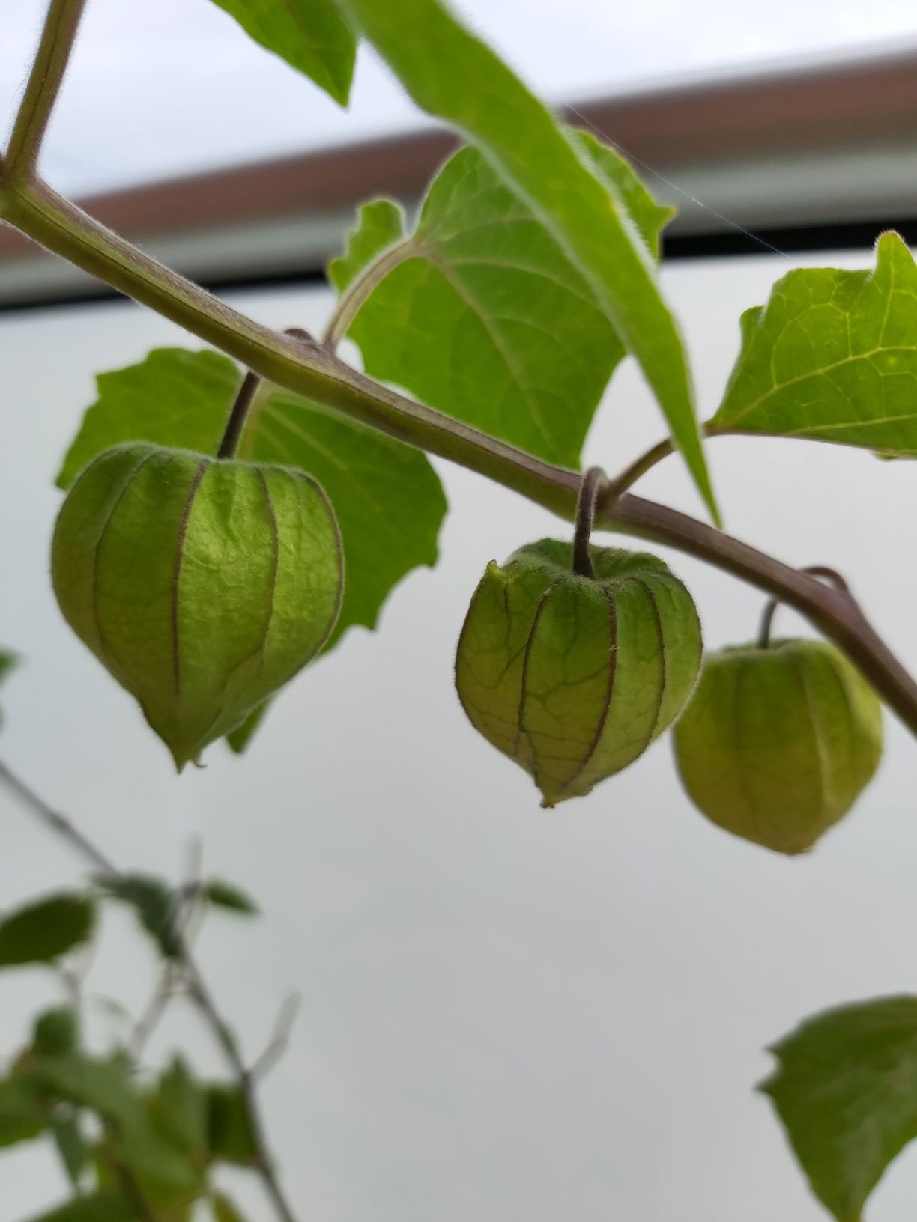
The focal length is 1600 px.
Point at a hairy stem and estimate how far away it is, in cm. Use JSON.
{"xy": [247, 402], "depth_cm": 17.4}
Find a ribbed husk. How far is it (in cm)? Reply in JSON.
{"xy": [195, 582], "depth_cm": 15.9}
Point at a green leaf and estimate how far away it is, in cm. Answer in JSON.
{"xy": [288, 436], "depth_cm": 20.8}
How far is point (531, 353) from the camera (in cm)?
20.3
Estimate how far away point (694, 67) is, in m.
0.28
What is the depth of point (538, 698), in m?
0.16
